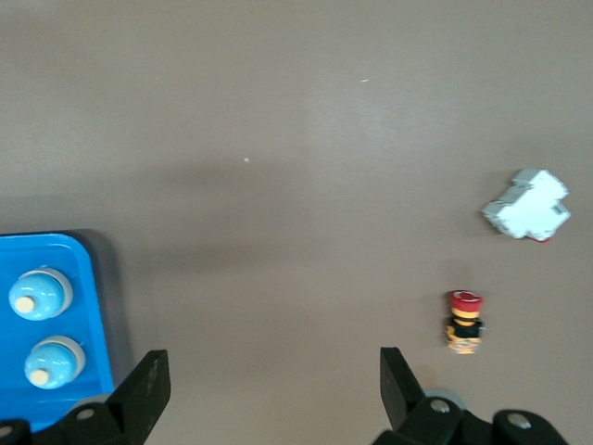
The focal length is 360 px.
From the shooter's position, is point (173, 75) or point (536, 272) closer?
point (173, 75)

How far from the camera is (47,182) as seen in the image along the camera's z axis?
0.43 metres

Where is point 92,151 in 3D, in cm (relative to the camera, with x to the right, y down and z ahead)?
(-24.8, -8.7, 42.7)

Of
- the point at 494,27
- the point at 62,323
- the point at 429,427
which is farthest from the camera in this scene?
the point at 62,323

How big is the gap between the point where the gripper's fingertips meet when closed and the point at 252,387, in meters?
0.37

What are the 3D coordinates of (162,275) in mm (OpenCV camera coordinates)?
(-175, 66, 459)

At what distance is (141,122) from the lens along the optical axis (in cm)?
42.1

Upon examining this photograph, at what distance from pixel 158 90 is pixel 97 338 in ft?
1.02

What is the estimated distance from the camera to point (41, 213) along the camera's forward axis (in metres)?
0.44

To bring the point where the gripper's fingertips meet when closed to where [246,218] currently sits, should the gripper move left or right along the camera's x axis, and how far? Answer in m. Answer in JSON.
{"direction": "left", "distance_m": 0.054}

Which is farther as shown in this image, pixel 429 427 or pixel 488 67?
pixel 488 67

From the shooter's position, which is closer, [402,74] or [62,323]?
[402,74]

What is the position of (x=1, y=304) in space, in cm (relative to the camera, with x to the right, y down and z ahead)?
(-38.4, 10.4, 45.9)

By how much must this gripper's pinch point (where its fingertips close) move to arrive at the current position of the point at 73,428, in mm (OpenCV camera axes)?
(-51, -4, -67)

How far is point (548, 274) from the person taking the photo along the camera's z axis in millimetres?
470

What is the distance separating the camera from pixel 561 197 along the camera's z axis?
449mm

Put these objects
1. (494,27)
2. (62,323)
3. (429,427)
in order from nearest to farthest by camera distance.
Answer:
(429,427) < (494,27) < (62,323)

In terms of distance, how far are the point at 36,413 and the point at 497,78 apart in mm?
724

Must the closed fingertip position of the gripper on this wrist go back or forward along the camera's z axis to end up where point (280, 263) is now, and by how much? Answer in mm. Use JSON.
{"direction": "forward", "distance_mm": 296}

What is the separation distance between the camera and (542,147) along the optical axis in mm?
436

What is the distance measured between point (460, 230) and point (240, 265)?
0.28 meters

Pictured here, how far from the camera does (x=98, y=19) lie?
0.40 meters

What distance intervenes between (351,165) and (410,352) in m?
0.27

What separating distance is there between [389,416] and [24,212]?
0.49 metres

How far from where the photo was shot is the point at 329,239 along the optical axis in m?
0.45

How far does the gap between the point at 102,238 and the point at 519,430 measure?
0.47m

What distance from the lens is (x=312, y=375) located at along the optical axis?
0.49 m
